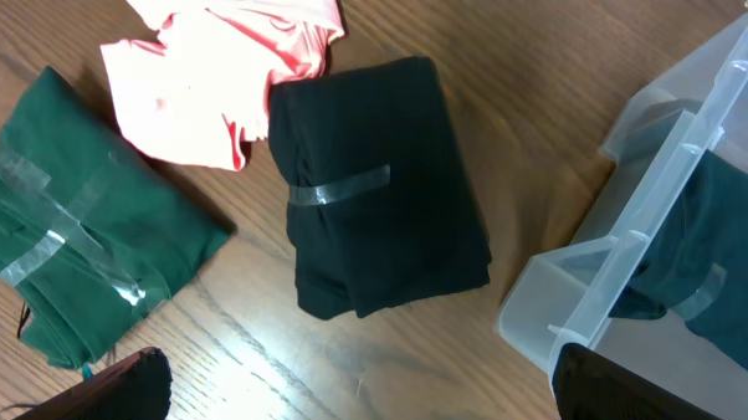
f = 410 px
From the coral-pink cloth seen at x=191, y=82, is the dark cloth seen at x=390, y=242 down or up in the frame? Down.
To bring the dark cloth seen at x=390, y=242 to the coral-pink cloth seen at x=191, y=82, should the robot move it toward the left or the right side of the image? Left.
